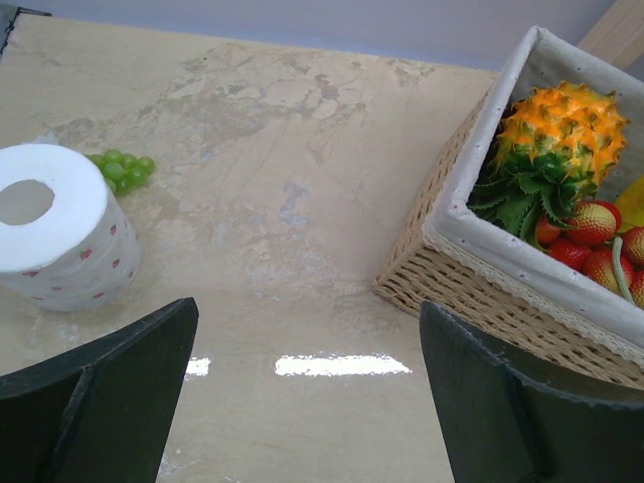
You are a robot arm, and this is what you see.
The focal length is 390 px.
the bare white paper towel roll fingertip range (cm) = 21.9
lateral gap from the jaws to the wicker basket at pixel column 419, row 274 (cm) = right by 9.1
